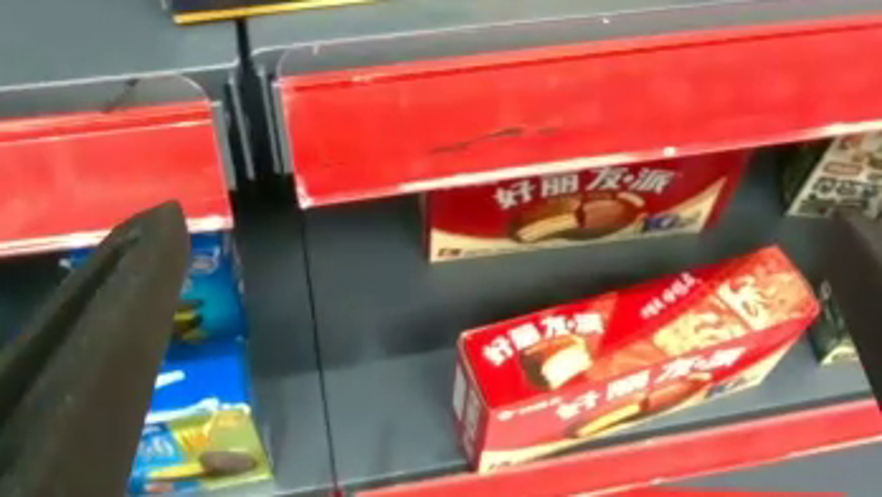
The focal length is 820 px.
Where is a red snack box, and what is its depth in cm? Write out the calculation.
Pixel: (604, 361)
Edge pixels: (455, 407), (817, 306)
Apparent size = √((817 - 455)² + (407 - 306)²) = 376 px
Physical size ≈ 24.8 cm
Distance from the camera = focal length · physical size / apparent size = 820 · 24.8 / 376 = 54.1 cm
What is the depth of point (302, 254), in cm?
66.1
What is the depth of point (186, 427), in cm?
47.7
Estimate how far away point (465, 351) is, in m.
0.516
